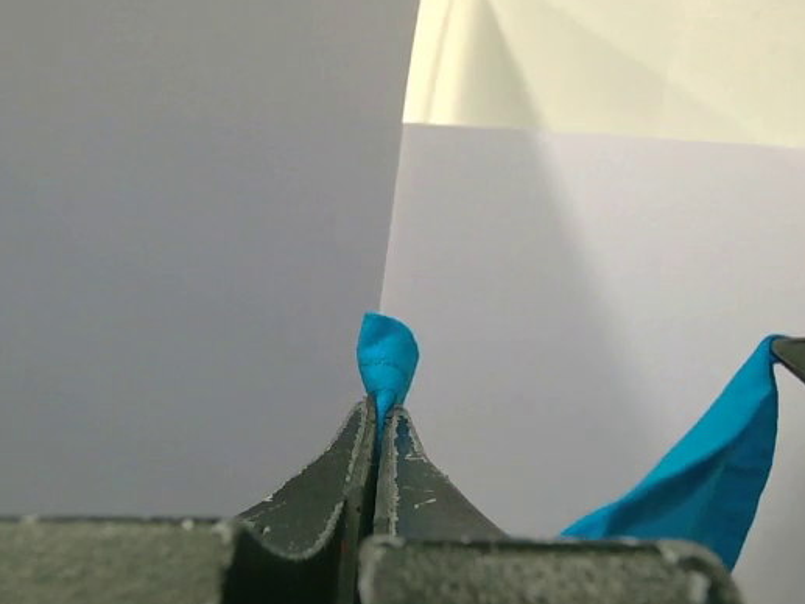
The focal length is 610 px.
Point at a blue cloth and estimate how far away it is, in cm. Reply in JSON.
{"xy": [388, 347], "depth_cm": 15.4}
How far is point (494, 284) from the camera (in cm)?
100.2
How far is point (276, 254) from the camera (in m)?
0.931
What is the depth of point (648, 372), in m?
0.861
